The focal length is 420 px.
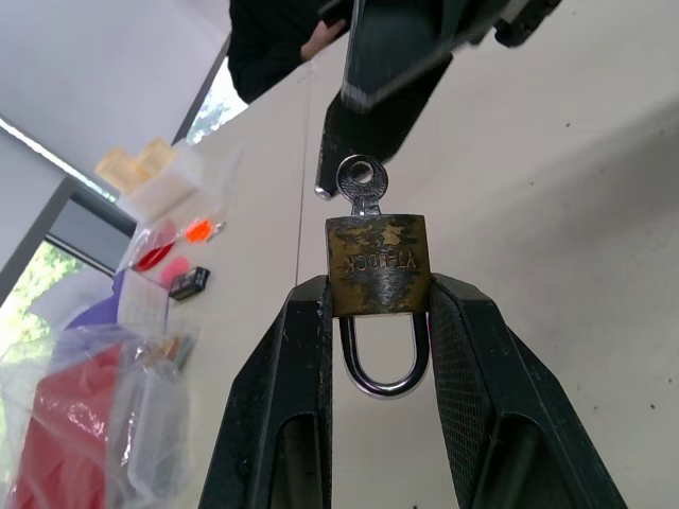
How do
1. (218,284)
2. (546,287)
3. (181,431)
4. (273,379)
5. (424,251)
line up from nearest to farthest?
(273,379) < (424,251) < (546,287) < (181,431) < (218,284)

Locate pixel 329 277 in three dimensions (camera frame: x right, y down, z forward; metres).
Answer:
(-0.003, 0.005, 0.101)

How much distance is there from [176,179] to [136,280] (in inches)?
9.08

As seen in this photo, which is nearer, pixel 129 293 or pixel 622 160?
pixel 622 160

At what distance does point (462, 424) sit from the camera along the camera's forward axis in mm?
72

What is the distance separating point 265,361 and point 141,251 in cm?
62.1

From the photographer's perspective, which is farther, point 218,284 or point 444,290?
point 218,284

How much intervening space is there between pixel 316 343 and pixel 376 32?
0.069 meters

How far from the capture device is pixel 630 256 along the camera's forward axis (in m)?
0.194

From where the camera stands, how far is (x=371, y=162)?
110 millimetres

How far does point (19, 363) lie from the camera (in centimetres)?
35.5

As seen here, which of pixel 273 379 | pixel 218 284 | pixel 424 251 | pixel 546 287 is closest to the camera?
pixel 273 379

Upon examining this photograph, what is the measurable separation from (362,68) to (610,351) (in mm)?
162

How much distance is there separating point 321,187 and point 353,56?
0.043 meters

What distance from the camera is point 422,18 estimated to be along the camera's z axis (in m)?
0.094

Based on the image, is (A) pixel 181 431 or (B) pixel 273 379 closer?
(B) pixel 273 379

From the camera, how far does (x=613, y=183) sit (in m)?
0.219

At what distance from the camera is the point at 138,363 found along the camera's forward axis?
12.69 inches

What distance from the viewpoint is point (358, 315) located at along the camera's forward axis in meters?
0.099

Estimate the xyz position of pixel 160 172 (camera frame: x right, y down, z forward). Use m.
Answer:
(-0.270, -0.126, 0.626)

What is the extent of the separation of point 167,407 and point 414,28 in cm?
30.3

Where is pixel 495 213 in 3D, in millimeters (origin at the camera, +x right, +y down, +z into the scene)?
(93, -25, 250)

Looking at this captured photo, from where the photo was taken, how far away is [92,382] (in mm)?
321
